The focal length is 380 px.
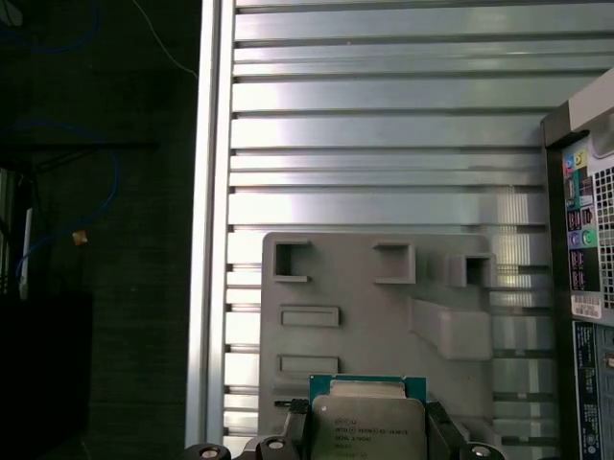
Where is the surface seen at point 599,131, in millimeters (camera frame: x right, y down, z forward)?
(234, -83, 301)

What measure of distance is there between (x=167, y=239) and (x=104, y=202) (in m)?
0.264

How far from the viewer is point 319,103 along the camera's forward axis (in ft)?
1.302

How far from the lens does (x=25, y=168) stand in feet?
4.397

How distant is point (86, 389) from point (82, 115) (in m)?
0.961

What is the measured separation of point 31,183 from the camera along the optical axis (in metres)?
1.333

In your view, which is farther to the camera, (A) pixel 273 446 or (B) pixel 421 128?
(B) pixel 421 128

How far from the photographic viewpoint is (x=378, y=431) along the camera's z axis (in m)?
0.134

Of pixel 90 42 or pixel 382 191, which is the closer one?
pixel 382 191

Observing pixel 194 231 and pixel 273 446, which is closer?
pixel 273 446

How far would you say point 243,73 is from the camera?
0.407 m

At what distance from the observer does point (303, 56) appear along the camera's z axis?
40.3 cm

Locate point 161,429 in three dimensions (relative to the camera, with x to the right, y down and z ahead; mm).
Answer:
(-490, 654, 1268)

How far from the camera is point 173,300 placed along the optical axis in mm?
1289

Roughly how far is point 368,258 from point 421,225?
0.064m

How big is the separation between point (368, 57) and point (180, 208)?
3.427 feet

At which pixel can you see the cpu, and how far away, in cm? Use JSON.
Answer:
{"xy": [367, 428], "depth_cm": 13.5}

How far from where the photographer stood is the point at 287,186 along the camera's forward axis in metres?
0.394
